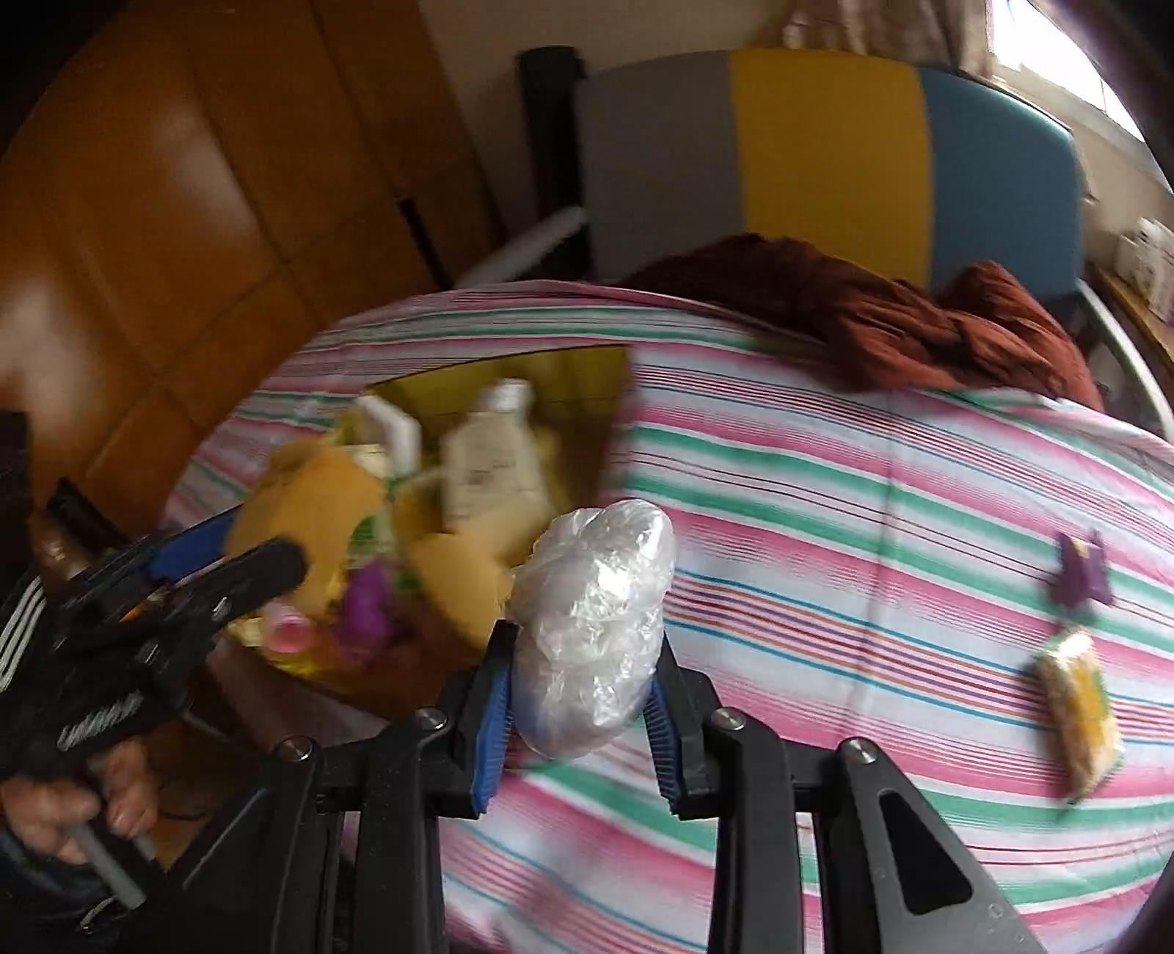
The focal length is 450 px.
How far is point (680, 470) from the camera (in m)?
0.298
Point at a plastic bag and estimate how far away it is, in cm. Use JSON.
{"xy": [593, 584], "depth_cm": 9.7}
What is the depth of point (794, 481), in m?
0.268
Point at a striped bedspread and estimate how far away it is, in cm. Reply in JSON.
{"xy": [870, 551], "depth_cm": 22.4}
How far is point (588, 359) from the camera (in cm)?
33.3
